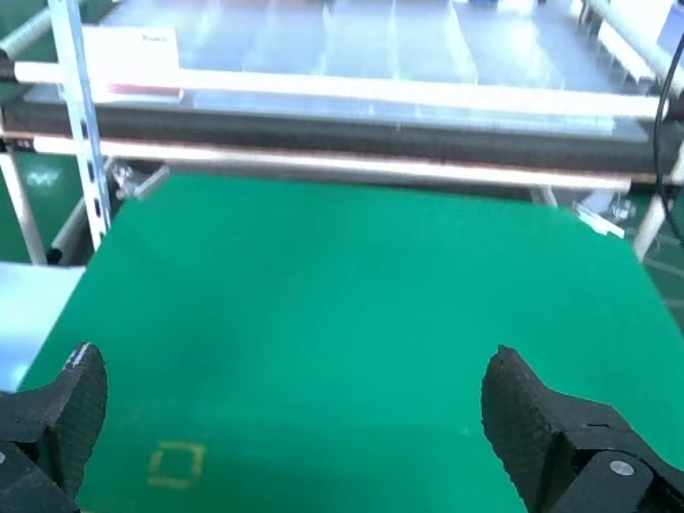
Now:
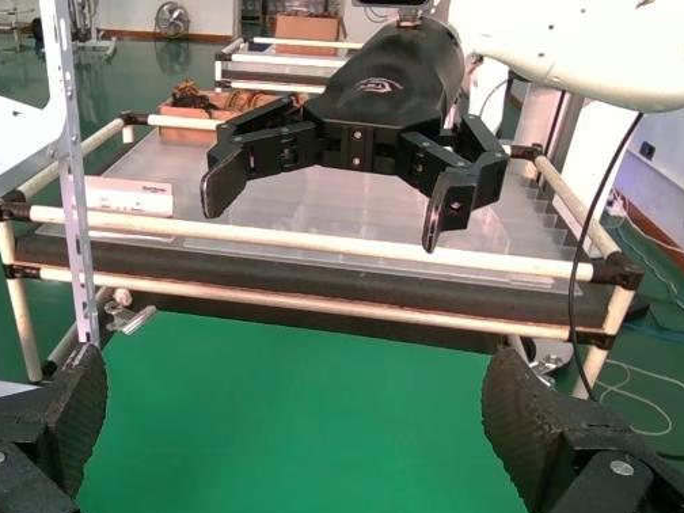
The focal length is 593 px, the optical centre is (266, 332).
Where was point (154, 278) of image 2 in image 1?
[162, 142]
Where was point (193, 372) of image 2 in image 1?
[220, 234]
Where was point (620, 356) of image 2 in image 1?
hidden
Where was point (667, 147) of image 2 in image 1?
out of view
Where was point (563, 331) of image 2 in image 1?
[625, 182]
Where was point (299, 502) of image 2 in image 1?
[355, 368]
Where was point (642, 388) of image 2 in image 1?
[672, 258]
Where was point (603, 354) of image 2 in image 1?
[665, 208]
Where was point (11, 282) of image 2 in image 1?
[2, 157]
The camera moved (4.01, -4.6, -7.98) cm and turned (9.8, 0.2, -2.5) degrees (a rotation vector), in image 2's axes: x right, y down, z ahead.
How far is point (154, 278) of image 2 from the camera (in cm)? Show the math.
In image 1: (162, 142)
Lens distortion: small
Without the rotation = (162, 142) rotated by (-9.8, -0.2, 2.5) degrees = (170, 245)
Disparity in y = 245 - 278 = -33 px
Pixels from centre = 245 - 332 = -87 px
Depth = (focal length × move down - pixels from centre × move ahead) / disparity = (593 × (-4.6) - (-87) × (-7.98)) / (-33) = (-2727.8 - 694.26) / (-33) = -3422.06 / (-33) = 103.7 cm
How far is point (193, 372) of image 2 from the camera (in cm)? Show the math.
In image 1: (220, 234)
Lens distortion: small
Without the rotation = (220, 234) rotated by (-9.8, -0.2, 2.5) degrees = (221, 334)
Disparity in y = 334 - 372 = -38 px
Pixels from centre = 334 - 332 = 2 px
Depth = (focal length × move down - pixels from centre × move ahead) / disparity = (593 × (-4.6) - 2 × (-7.98)) / (-38) = (-2727.8 - (-15.96)) / (-38) = -2711.84 / (-38) = 71.4 cm
